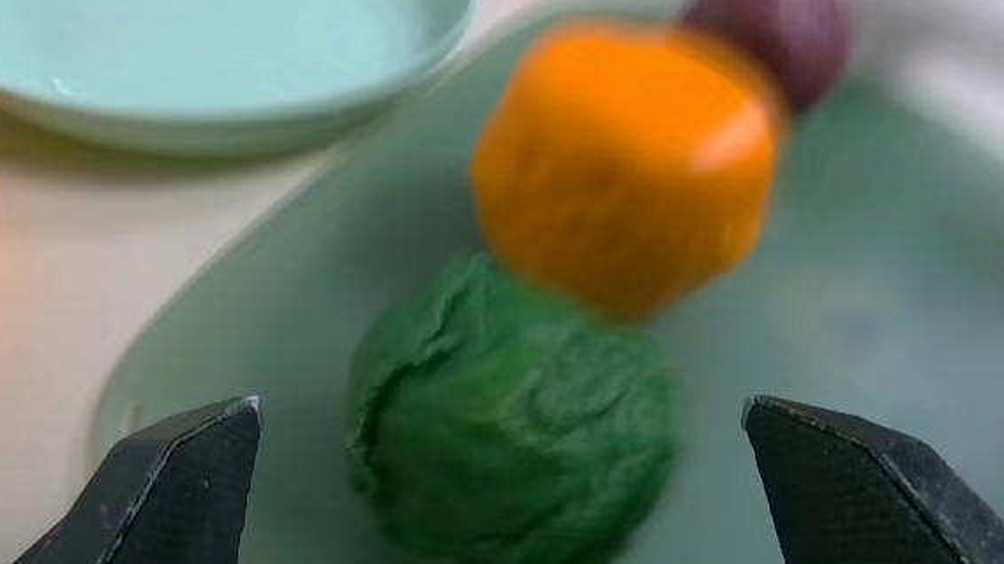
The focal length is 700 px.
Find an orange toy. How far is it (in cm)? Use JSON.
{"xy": [625, 164], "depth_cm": 14.4}
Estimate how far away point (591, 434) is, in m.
0.109
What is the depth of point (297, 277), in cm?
18.4
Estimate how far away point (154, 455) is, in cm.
7.3
